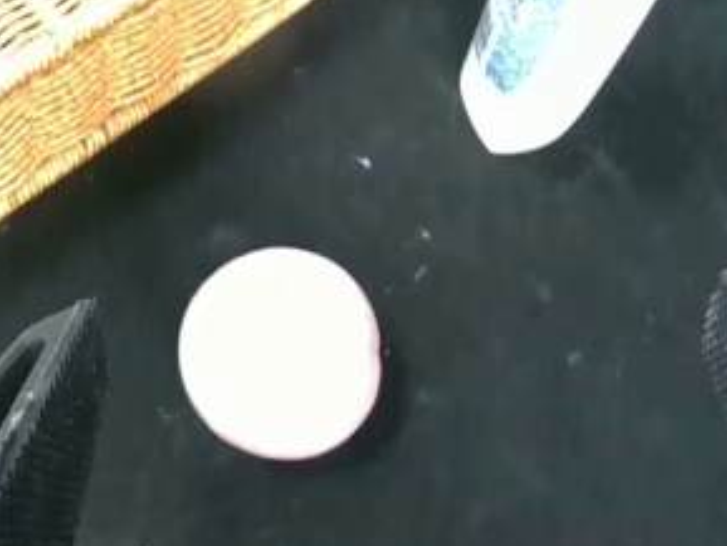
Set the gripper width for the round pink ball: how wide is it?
approximately 2.5 in

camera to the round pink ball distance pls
approximately 10.1 in

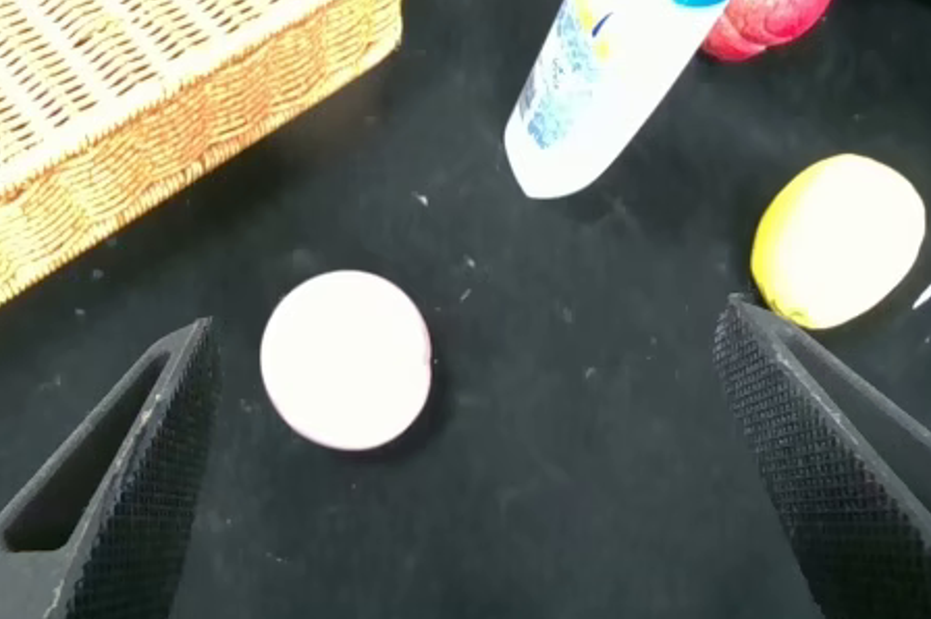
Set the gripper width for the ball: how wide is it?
approximately 2.5 in

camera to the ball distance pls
approximately 9.8 in

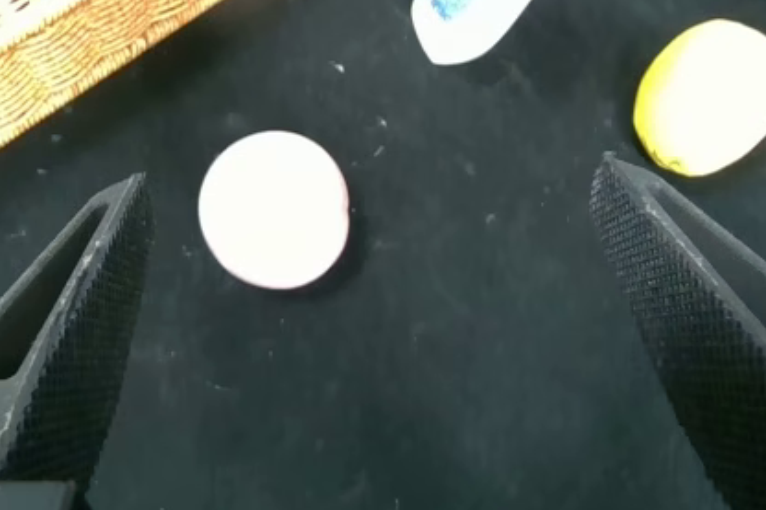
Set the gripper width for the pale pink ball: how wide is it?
approximately 2.5 in

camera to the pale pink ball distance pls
approximately 9.9 in

